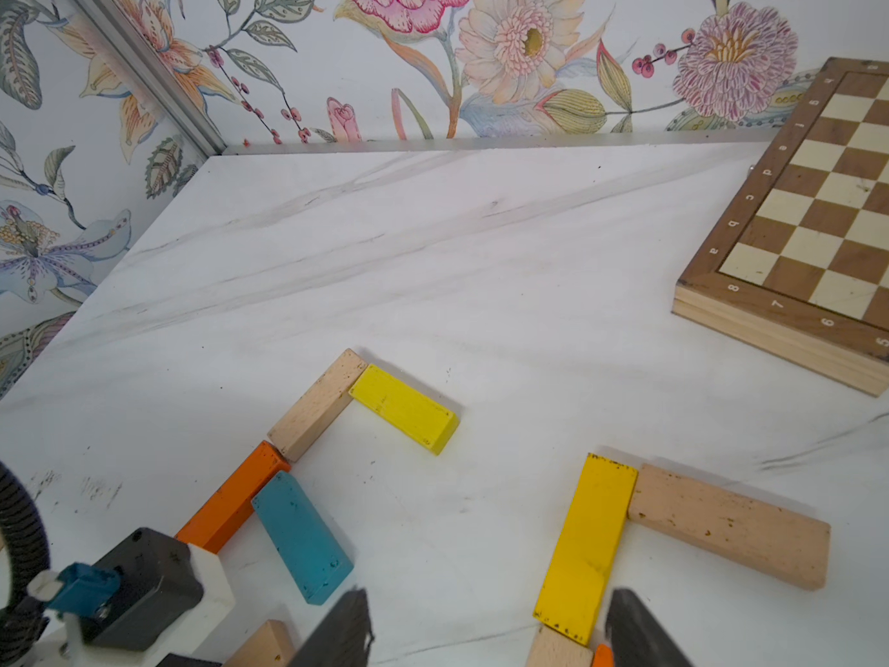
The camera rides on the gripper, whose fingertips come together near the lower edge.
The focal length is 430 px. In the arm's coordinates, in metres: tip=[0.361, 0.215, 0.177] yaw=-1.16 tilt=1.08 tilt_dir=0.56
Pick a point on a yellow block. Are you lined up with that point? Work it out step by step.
Yellow block: at (586, 543)
Where the gripper would land if it went straight down: (568, 657)
Error right in the image ≈ 0.015 m
Error up in the image ≈ 0.049 m
Image right, in the arm's axes = (cos(yaw), sin(yaw)) = (cos(-1.16), sin(-1.16)) = (0.399, -0.917)
Image up, in the arm's axes = (-sin(yaw), cos(yaw)) = (0.917, 0.399)
Move = error right × image right + error up × image up = 0.015 × (0.399, -0.917) + 0.049 × (0.917, 0.399) = (0.051, 0.006) m
Goal = tip + move = (0.361, 0.215) + (0.051, 0.006) = (0.412, 0.221) m
Distance to move = √(0.051² + 0.006²) = 0.051 m
Lined up (within 0.02 m)? 0.051 ≥ 0.02, so no
